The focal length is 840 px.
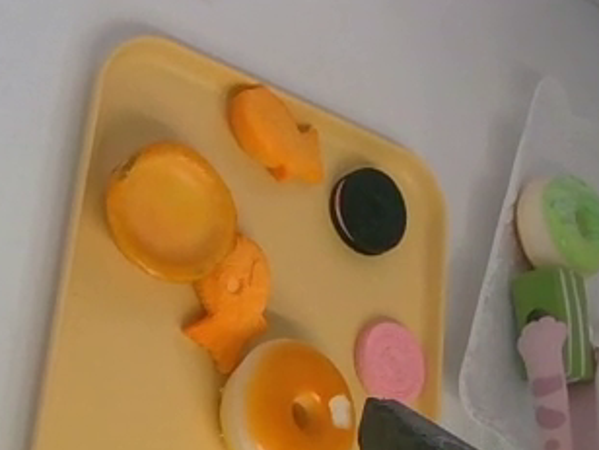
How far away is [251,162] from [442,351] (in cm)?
15.3

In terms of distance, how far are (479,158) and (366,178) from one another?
115 mm

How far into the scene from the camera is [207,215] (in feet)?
1.244

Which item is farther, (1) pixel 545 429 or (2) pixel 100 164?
(1) pixel 545 429

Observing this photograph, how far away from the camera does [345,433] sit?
0.381m

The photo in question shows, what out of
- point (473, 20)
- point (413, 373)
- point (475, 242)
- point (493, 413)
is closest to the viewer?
point (413, 373)

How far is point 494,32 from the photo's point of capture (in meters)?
0.601

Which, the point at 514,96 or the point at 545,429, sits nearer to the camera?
the point at 545,429

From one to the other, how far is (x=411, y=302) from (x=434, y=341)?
1.00 inches

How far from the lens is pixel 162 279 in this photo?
1.177 ft

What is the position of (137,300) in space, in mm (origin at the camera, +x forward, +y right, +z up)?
(367, -73, -34)

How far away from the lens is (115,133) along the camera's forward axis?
386 mm

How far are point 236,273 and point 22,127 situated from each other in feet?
0.380

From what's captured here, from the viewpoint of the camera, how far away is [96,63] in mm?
391

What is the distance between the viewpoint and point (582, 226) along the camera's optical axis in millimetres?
568

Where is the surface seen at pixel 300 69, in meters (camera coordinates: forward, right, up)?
(0.476, -0.002, 0.084)

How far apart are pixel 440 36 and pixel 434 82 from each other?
0.037m

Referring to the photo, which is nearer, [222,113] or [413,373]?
[222,113]

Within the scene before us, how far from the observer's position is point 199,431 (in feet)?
1.209

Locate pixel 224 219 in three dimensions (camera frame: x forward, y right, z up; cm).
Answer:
(38.6, -3.5, 0.2)

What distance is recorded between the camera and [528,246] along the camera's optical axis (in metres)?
0.546

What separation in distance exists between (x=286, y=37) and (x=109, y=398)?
23.0cm

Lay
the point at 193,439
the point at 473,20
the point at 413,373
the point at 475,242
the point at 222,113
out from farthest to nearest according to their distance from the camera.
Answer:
the point at 473,20, the point at 475,242, the point at 413,373, the point at 222,113, the point at 193,439
